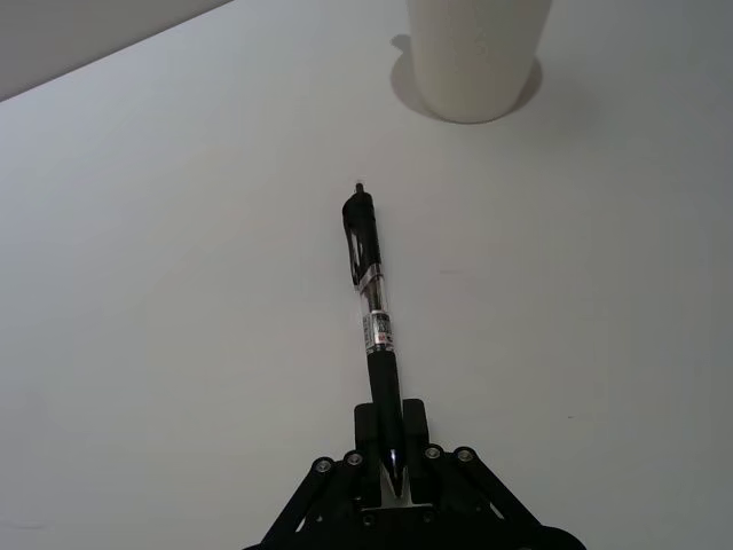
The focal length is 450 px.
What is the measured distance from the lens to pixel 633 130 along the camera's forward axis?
24.6 cm

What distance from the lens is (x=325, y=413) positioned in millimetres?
179

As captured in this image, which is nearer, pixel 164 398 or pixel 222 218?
pixel 164 398

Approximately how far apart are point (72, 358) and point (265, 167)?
0.120 meters

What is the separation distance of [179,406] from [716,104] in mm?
321

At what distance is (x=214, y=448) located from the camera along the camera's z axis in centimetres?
17.1

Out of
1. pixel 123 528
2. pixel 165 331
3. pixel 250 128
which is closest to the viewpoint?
pixel 123 528

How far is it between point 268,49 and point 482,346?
221 mm

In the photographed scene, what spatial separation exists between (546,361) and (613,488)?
0.166 feet

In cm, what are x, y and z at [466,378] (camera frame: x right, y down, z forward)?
(4.0, 4.5, 18.3)

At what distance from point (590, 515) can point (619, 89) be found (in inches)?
8.94

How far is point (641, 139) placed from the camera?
243mm

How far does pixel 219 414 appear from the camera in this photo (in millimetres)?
176

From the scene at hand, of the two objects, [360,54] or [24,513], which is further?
[360,54]

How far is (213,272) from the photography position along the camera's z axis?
20.1 centimetres

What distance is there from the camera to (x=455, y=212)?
0.220 metres

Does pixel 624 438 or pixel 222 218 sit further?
pixel 222 218

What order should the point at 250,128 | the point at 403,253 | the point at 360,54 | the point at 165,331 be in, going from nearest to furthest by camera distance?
the point at 165,331
the point at 403,253
the point at 250,128
the point at 360,54

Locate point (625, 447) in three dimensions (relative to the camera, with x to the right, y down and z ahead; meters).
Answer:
(0.099, 0.069, 0.172)

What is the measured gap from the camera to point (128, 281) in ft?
0.646

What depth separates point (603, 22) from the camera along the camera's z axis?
29.1cm

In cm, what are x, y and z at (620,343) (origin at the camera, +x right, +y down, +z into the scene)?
(10.7, 3.2, 19.1)

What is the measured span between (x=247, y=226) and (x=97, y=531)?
5.16 inches
